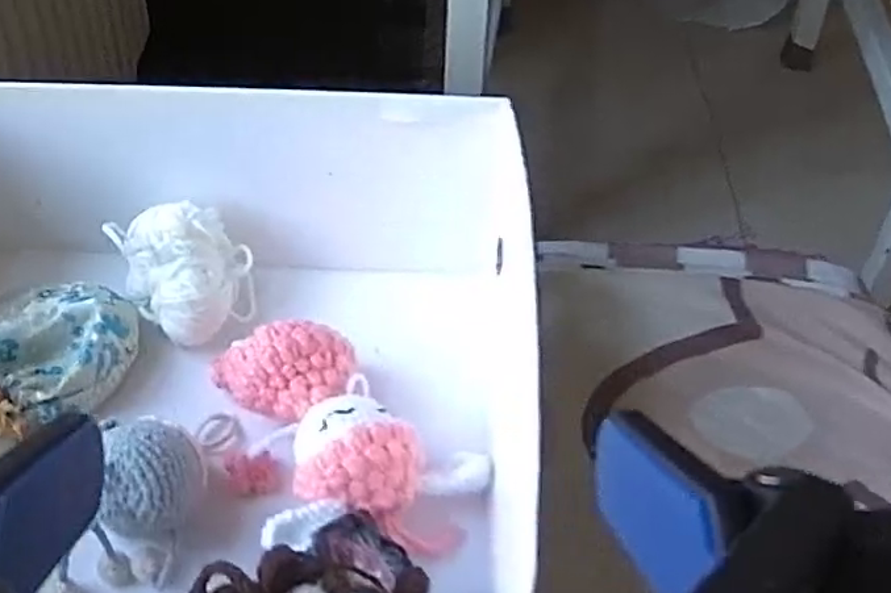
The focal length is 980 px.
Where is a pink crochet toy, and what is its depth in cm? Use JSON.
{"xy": [287, 364], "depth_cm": 41.6}
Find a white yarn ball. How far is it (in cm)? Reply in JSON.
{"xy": [188, 272], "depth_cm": 45.8}
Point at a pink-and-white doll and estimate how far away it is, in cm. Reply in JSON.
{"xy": [359, 450], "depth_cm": 37.4}
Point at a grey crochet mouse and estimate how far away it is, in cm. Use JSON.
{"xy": [149, 476], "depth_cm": 36.7}
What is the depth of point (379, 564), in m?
0.348
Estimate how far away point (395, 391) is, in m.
0.457
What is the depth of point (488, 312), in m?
0.488
